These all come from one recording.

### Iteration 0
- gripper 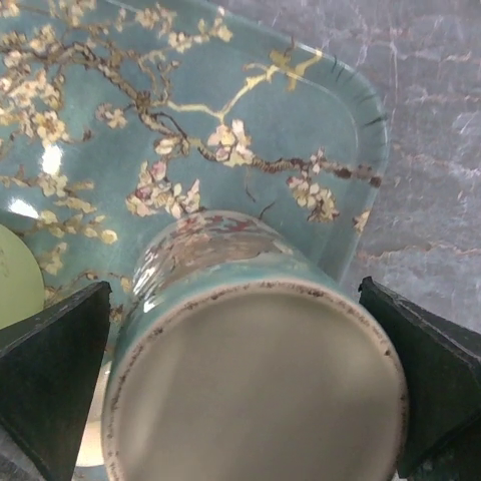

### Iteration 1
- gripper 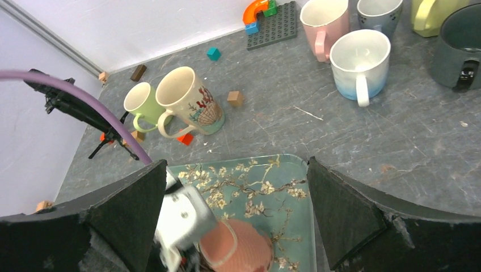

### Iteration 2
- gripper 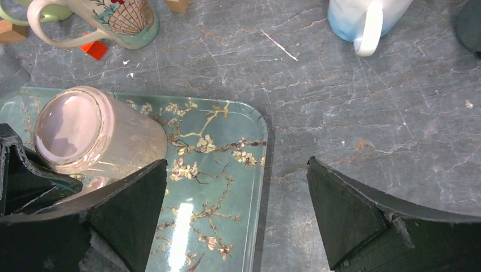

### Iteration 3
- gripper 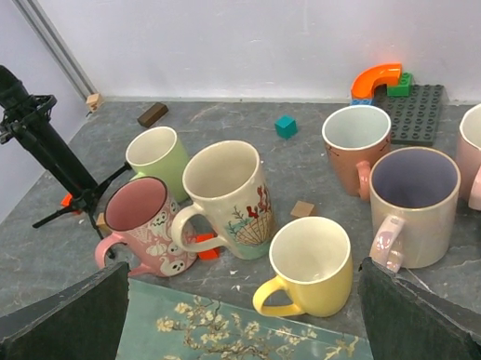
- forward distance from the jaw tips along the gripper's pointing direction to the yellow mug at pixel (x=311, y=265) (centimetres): 16.7
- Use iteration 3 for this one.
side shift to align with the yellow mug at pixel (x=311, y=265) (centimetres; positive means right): 7.3
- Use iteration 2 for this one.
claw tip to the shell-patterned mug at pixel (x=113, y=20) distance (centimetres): 27.1
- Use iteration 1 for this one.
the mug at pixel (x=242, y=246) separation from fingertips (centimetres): 18.6
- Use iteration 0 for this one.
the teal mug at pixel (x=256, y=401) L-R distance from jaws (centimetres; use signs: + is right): 0.6
